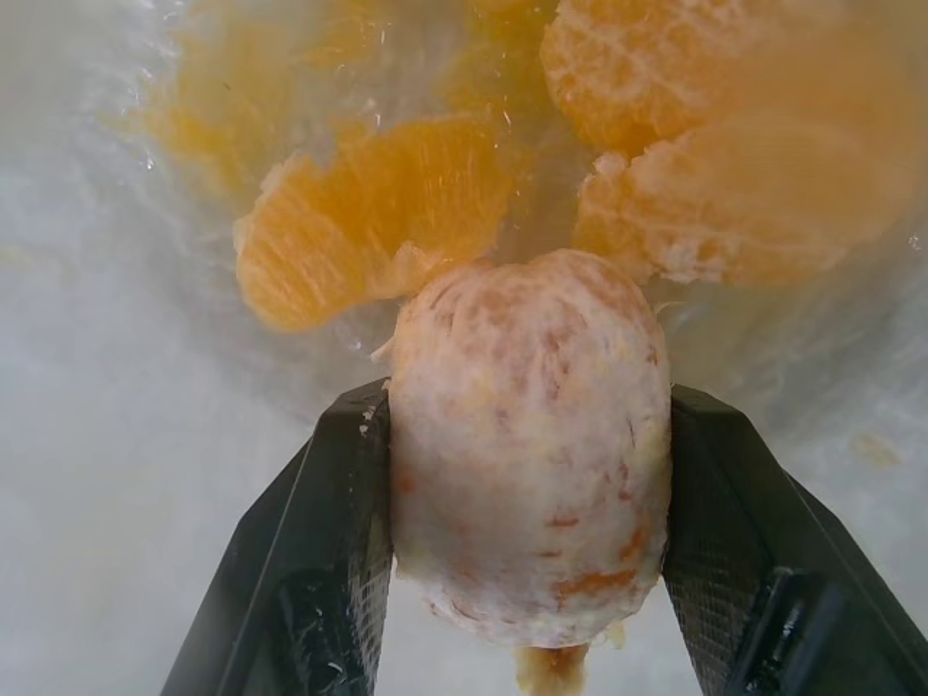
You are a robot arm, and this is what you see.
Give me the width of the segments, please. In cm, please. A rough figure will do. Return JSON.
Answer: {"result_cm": 2}
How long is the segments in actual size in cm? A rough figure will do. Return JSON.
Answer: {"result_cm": 4}
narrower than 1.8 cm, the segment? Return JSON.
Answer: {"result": false}
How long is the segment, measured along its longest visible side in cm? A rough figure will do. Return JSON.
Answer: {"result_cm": 5}
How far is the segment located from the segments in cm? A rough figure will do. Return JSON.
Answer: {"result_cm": 4}
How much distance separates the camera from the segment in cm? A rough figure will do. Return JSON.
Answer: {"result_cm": 7}
